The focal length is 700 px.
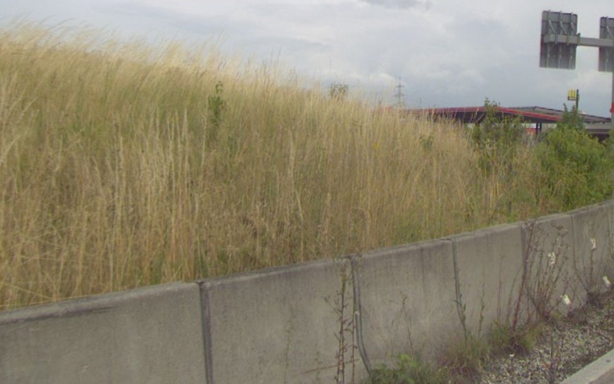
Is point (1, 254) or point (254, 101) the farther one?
point (254, 101)

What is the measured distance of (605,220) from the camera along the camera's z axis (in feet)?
22.2

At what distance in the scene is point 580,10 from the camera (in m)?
37.7

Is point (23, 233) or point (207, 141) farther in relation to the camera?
point (207, 141)

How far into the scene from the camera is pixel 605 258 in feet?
21.3

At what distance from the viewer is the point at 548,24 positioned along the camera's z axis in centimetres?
3710

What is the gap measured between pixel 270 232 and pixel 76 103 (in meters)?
3.45

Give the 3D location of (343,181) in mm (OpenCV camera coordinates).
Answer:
(399, -111, 7503)

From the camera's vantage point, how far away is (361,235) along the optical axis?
623cm

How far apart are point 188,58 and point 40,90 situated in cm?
211

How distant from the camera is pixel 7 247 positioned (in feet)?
13.6

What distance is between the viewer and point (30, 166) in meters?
5.05

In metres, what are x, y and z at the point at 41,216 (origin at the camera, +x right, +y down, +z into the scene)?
(-1.66, 0.14, 4.56)

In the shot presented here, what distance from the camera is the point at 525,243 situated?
17.7ft

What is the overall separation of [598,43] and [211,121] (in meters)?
35.2

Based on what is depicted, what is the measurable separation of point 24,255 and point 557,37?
36.4 m

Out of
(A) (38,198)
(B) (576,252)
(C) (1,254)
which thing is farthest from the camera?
(B) (576,252)

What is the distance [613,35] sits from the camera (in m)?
37.7

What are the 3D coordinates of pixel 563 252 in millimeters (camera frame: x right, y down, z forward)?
(2216, 499, 5968)

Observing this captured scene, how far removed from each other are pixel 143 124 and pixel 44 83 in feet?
4.39

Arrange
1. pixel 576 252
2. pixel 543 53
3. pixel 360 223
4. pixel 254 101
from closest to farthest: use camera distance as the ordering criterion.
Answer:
pixel 360 223 < pixel 576 252 < pixel 254 101 < pixel 543 53

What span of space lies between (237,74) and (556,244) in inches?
242

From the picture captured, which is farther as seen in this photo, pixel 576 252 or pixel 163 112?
pixel 163 112
